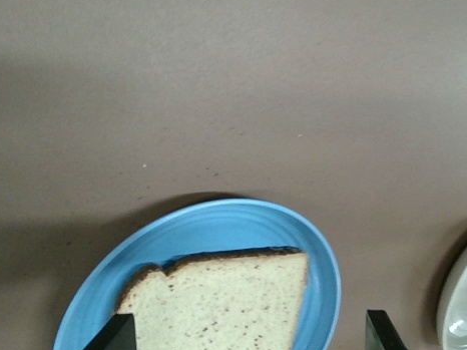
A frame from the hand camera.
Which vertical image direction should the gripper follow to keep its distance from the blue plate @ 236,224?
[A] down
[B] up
A
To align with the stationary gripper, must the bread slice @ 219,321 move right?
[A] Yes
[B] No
A
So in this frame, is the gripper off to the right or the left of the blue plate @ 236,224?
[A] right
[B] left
A
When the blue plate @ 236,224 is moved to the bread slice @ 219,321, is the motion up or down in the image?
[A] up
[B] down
B
